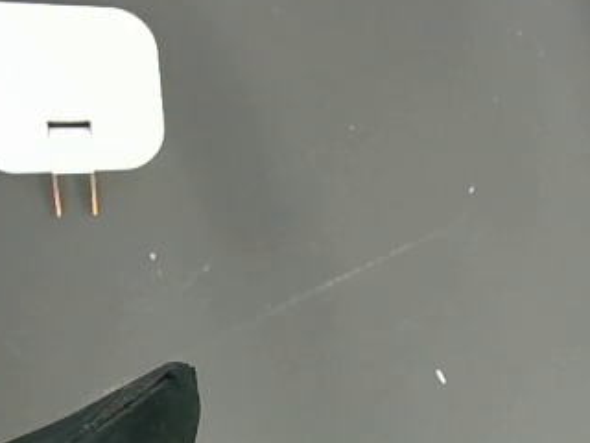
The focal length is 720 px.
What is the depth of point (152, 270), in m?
0.28
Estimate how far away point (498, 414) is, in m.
0.36
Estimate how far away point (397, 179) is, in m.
0.33
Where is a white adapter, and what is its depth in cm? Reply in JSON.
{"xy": [59, 82], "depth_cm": 25.0}
